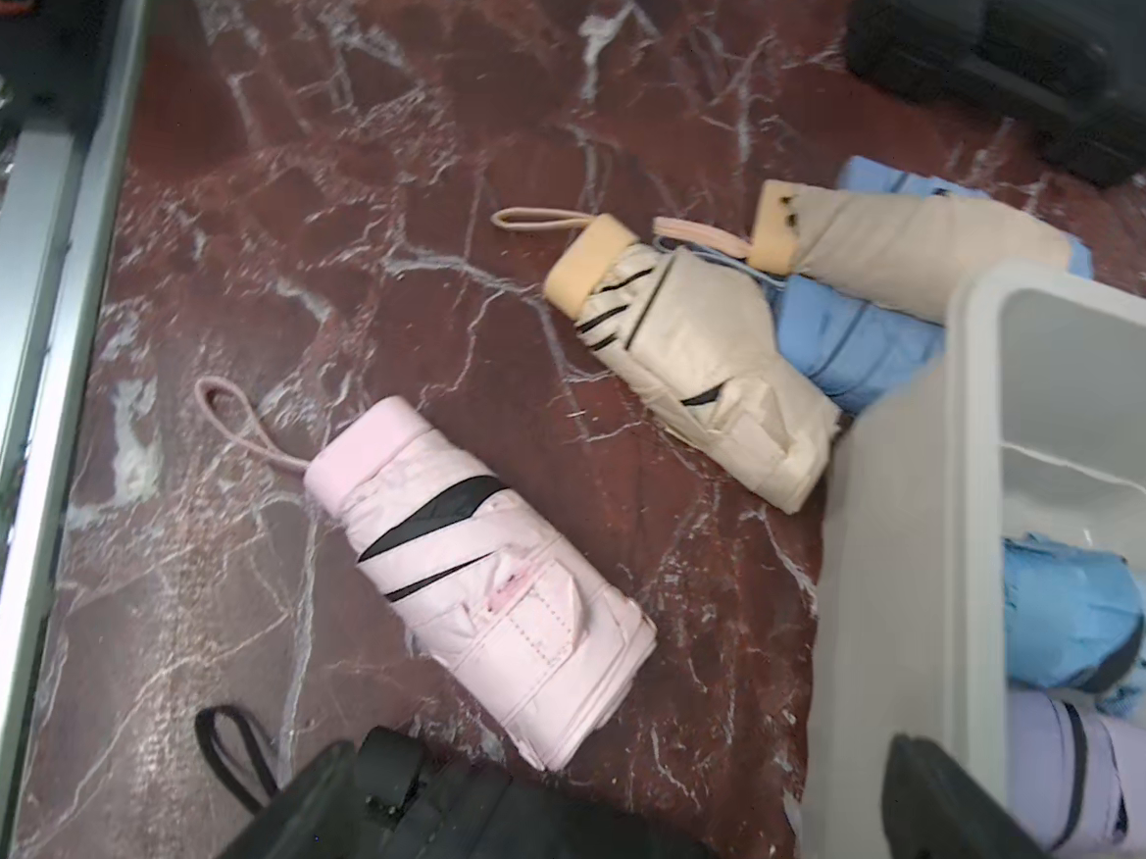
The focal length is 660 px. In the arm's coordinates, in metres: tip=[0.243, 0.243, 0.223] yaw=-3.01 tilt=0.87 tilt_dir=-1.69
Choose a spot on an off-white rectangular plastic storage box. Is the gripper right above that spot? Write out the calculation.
Off-white rectangular plastic storage box: at (1098, 423)
Where the gripper would land: (499, 706)
Gap right in the image ≈ 0.261 m
Gap up in the image ≈ 0.115 m
Image right, in the arm's axes = (cos(yaw), sin(yaw)) = (cos(-3.01), sin(-3.01)) = (-0.991, -0.131)
Image up, in the arm's axes = (-sin(yaw), cos(yaw)) = (0.131, -0.991)
Move = gap right × image right + gap up × image up = 0.261 × (-0.991, -0.131) + 0.115 × (0.131, -0.991) = (-0.244, -0.148) m
Target = tip + move = (0.243, 0.243) + (-0.244, -0.148) = (-0.001, 0.095) m
Length of the move = √((-0.244)² + (-0.148)²) = 0.285 m
Lined up (within 0.02 m)? 0.285 ≥ 0.02, so no
